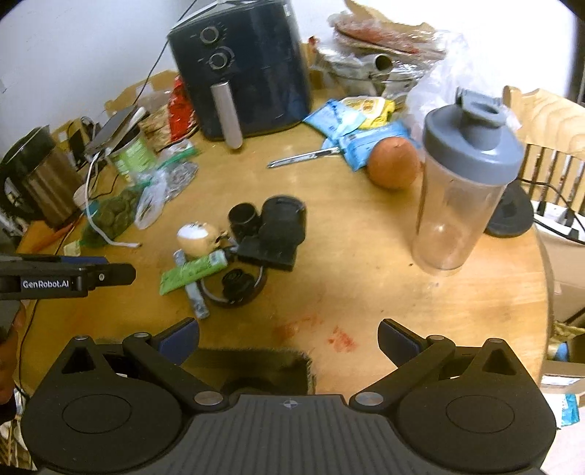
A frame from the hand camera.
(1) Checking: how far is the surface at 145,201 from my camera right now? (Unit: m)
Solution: About 0.449 m from the camera.
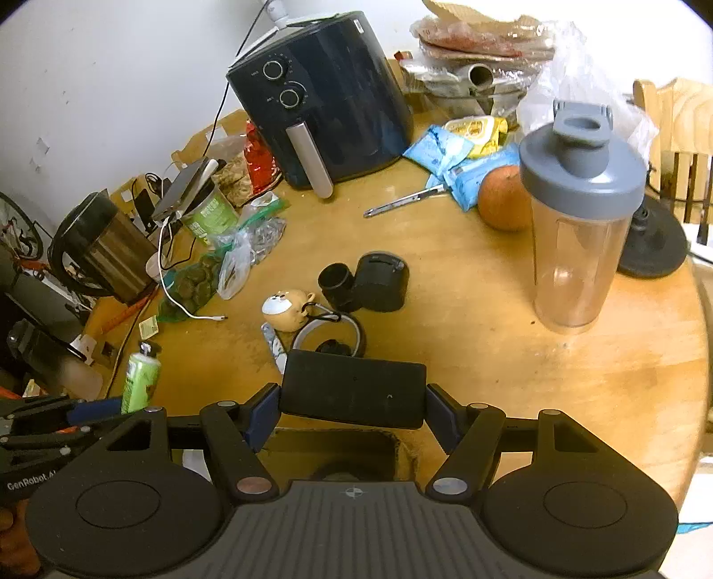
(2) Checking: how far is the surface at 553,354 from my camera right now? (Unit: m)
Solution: About 0.268 m from the camera.
